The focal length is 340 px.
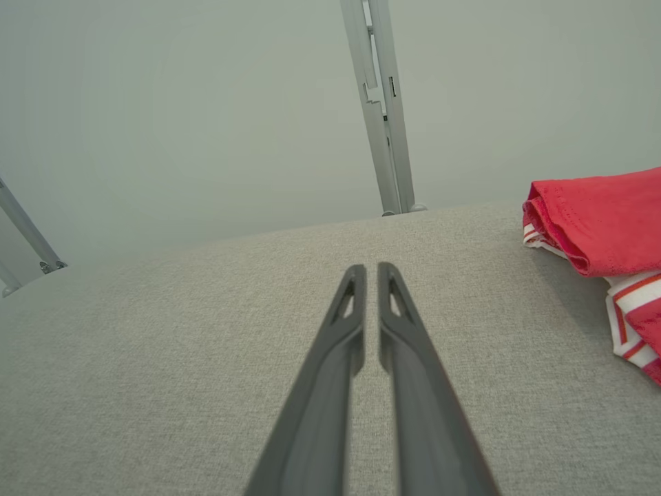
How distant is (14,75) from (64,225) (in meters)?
0.39

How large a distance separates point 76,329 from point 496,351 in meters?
0.42

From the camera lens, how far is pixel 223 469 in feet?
0.68

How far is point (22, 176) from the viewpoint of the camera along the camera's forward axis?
922 mm

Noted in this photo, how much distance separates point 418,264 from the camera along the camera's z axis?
321 millimetres

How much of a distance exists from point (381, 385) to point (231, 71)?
26.13 inches

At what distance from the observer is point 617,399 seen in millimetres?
173

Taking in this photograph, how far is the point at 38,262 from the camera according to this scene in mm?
1086

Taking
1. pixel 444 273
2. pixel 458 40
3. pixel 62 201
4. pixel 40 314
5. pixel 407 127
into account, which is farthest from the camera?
pixel 62 201

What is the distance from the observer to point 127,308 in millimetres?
396

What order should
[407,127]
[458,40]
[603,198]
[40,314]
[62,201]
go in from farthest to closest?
[62,201] → [407,127] → [458,40] → [40,314] → [603,198]

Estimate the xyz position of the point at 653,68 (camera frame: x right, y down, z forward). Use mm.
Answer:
(545, -305, 509)

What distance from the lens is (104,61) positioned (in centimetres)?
71.6

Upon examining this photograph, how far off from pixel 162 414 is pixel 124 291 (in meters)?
0.24

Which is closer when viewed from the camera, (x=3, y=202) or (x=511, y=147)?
(x=511, y=147)

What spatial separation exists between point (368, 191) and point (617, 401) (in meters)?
0.61

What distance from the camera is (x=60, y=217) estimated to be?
0.97 m

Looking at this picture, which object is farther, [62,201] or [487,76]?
[62,201]

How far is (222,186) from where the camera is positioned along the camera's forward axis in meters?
0.81

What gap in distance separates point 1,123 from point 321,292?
1.01 m

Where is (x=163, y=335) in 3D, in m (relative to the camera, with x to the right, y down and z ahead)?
(-0.156, 0.082, 0.332)

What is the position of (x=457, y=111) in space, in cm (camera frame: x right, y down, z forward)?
(24.0, -25.8, 62.0)
